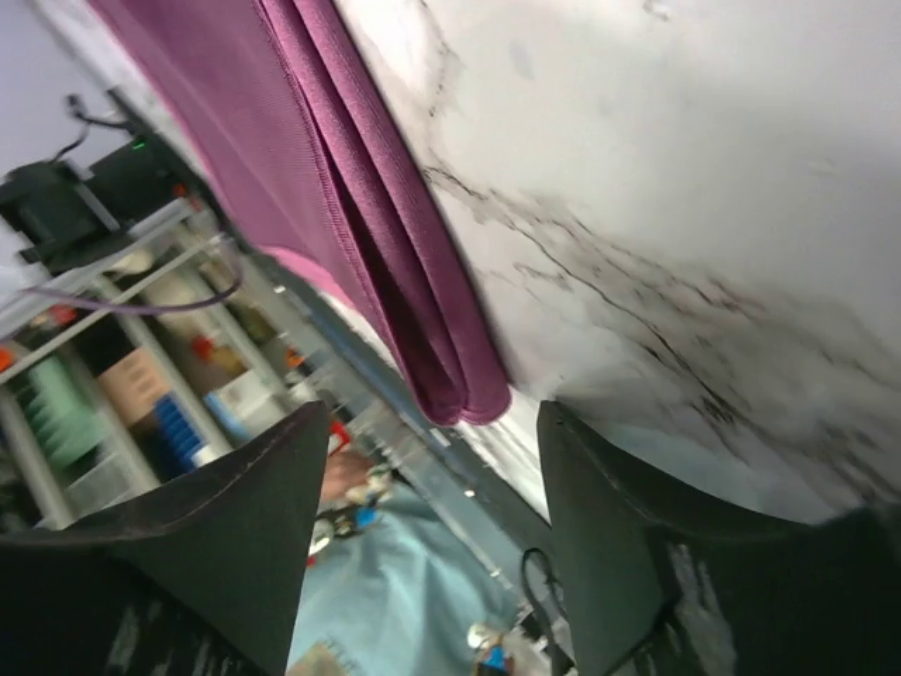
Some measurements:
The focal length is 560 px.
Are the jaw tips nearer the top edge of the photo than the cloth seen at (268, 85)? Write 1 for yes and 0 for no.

0.

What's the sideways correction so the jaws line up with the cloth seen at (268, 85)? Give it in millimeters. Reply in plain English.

38 mm to the left to line up with the cloth seen at (268, 85).

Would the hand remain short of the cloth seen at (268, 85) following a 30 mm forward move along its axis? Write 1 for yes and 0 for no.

1

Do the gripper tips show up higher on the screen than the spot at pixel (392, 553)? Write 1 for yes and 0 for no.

1.

